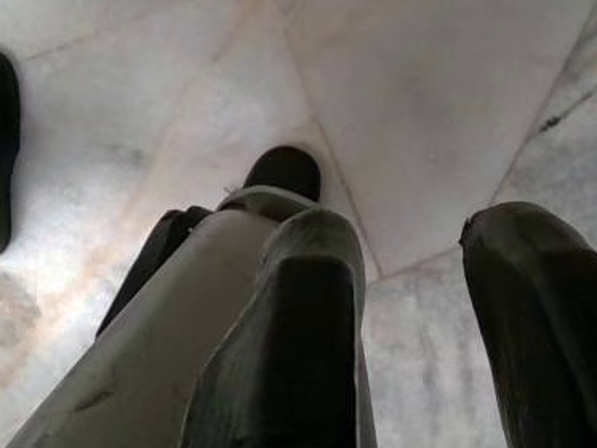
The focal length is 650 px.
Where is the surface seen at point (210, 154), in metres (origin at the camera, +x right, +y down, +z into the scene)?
(-0.083, -0.067, 0.612)

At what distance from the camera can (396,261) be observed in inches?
24.67

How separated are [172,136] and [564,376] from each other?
1.879 feet

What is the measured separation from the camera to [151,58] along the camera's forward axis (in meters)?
0.592

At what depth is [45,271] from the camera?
25.16 inches

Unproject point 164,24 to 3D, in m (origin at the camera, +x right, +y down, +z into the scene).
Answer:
(-0.123, -0.182, 0.579)

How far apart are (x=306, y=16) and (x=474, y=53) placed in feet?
0.529

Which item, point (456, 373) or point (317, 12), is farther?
point (456, 373)

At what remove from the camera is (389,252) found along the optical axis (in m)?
0.625

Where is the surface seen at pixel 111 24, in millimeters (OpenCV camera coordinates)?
(-170, -182, 578)

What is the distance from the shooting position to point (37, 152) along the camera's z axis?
2.019 ft

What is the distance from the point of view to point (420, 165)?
0.609m

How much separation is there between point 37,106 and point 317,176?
0.893 feet

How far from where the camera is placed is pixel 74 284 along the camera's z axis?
64.1cm

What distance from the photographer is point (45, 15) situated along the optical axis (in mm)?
575

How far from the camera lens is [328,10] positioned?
0.580 meters

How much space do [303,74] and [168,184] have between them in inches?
6.52

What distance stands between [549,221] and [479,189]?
0.543 metres

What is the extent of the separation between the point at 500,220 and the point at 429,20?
21.04 inches

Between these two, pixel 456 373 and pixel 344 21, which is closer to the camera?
pixel 344 21
